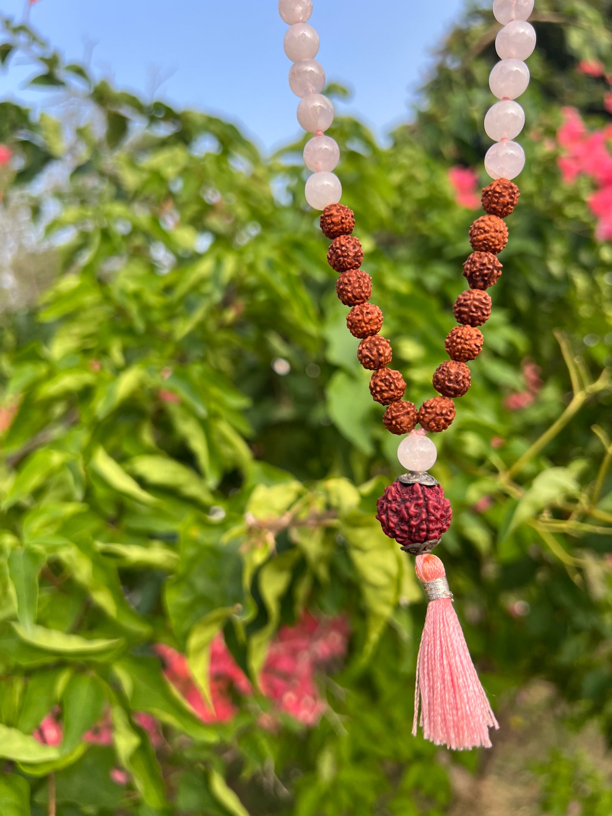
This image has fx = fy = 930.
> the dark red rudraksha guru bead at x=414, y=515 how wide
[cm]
1.6 cm
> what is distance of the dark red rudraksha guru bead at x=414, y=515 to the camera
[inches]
7.9 in
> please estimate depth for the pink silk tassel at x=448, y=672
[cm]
20.5 cm
